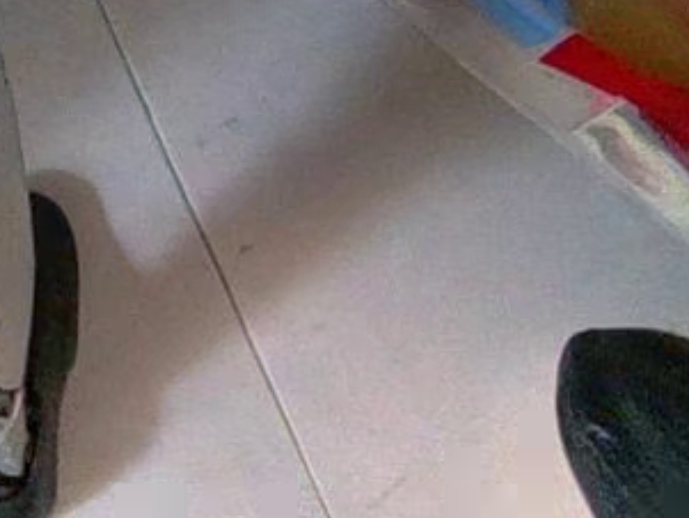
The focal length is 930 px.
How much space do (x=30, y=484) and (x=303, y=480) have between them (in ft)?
0.555

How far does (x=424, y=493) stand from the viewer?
59.4 cm

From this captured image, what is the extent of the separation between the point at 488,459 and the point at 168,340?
21.6 centimetres

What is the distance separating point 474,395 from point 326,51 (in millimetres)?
235

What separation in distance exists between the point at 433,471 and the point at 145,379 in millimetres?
191

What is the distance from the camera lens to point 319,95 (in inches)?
23.01

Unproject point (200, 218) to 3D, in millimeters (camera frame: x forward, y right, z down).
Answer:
(575, -90, -25)

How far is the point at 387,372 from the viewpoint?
59.1 centimetres

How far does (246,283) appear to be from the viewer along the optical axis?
0.579m

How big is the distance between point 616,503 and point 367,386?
499 mm

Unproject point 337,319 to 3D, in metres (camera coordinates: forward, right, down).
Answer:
(0.586, -0.005, 0.038)

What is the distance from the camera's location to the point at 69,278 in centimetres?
56.1

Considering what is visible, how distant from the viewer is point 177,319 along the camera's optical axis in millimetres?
572

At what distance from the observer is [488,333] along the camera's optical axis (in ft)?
1.970

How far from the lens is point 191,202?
0.575m

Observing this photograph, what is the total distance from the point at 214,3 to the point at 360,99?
0.108 meters

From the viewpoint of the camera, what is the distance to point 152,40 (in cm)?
56.9

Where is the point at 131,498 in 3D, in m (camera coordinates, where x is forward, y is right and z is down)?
(0.566, -0.133, 0.150)
